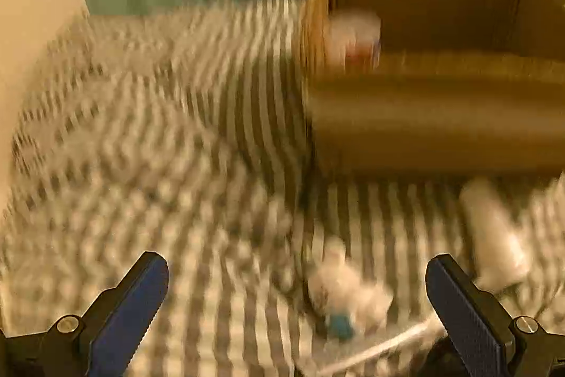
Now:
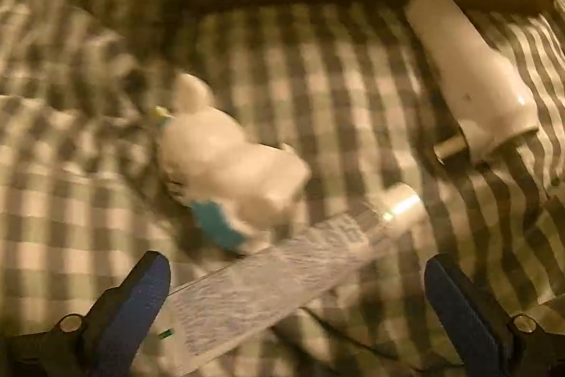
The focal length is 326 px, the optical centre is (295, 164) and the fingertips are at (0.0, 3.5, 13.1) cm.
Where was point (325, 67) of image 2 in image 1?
[406, 234]
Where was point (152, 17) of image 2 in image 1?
[298, 183]
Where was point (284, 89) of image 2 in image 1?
[381, 248]
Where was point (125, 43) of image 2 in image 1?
[284, 203]
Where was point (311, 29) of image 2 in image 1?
[399, 206]
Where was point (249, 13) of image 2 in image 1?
[360, 188]
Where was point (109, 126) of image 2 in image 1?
[270, 255]
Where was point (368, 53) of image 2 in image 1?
[433, 224]
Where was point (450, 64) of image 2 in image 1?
[480, 236]
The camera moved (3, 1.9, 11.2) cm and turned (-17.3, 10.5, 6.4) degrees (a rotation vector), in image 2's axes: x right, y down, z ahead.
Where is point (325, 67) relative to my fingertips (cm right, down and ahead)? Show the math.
Match in image 1: (406, 234)
Lens distortion: too large to triangulate
Depth ~ 15.6 cm
Right of the camera ~ 1.5 cm
Down from the camera ~ -4.8 cm
From the fingertips = (right, down, depth) - fingertips = (1.5, -4.8, 15.6) - (0.0, 3.5, 13.1) = (1.5, -8.3, 2.5) cm
Between the fingers? no
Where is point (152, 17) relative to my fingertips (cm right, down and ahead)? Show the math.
Match in image 1: (298, 183)
Lens distortion: too large to triangulate
Depth ~ 15.5 cm
Right of the camera ~ -7.9 cm
Down from the camera ~ -8.2 cm
From the fingertips = (right, down, depth) - fingertips = (-7.9, -8.2, 15.5) - (0.0, 3.5, 13.1) = (-7.9, -11.7, 2.4) cm
Between the fingers? no
